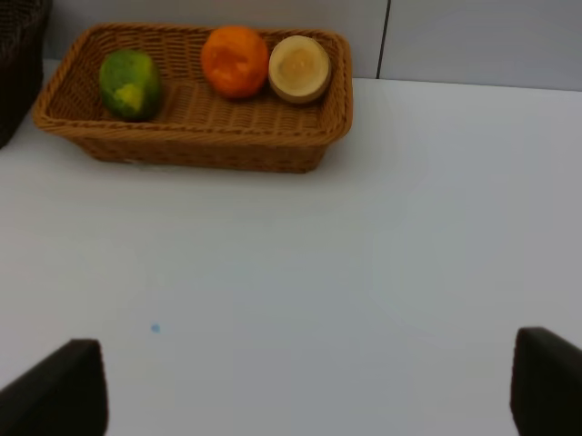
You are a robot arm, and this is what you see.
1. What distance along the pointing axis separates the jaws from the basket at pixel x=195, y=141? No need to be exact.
~38 cm.
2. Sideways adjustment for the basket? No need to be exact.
Left: 9 cm.
